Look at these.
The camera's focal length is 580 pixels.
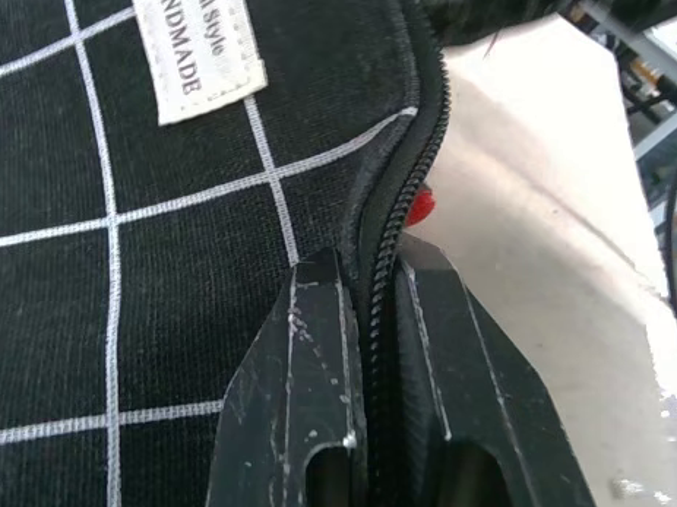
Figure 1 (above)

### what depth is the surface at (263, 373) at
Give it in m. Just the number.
0.065

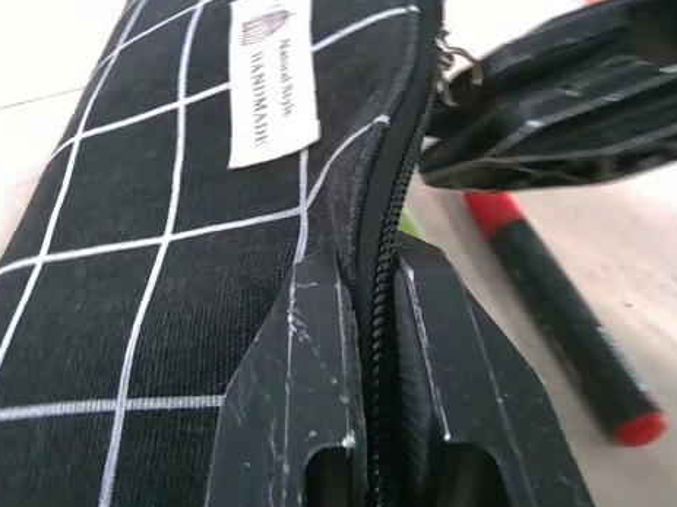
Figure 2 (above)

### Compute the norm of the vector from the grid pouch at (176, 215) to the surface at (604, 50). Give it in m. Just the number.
0.103

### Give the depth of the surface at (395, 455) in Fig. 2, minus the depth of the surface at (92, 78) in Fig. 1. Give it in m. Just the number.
-0.066

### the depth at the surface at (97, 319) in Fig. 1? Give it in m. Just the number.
0.108

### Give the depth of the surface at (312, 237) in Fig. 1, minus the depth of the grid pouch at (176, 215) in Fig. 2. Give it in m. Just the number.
-0.030

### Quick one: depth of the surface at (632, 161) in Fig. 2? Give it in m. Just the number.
0.132

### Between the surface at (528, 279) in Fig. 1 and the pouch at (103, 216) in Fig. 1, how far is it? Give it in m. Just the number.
0.164

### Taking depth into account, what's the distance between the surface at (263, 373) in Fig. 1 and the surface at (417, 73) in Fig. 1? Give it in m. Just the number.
0.066

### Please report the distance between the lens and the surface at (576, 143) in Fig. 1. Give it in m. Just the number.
0.336

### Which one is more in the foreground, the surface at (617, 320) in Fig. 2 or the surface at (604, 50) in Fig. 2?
surface at (604, 50) in Fig. 2

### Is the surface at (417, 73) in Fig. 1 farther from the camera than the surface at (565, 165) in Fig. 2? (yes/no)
no

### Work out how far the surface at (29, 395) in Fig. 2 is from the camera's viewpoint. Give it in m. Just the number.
0.113

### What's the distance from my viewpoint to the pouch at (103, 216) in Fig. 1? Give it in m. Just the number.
0.121

